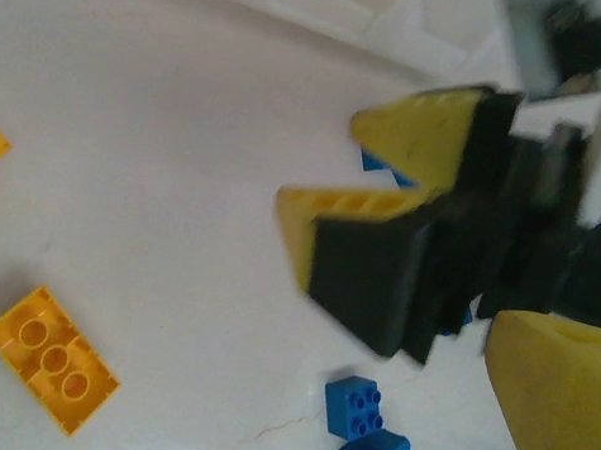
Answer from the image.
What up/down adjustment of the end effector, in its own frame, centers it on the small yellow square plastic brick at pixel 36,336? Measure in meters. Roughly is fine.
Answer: The TCP, moving up or down in gripper coordinates to center on the small yellow square plastic brick at pixel 36,336, needs to go 0.10m down.
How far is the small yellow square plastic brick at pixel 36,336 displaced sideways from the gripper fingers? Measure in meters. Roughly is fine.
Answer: Seen from the wrist camera, the small yellow square plastic brick at pixel 36,336 is offset from the fingertips by 0.09m to the left.
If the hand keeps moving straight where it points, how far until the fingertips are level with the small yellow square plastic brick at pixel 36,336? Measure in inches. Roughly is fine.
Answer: Along the tool axis, the small yellow square plastic brick at pixel 36,336 sits beyond the tool tip by 4in.
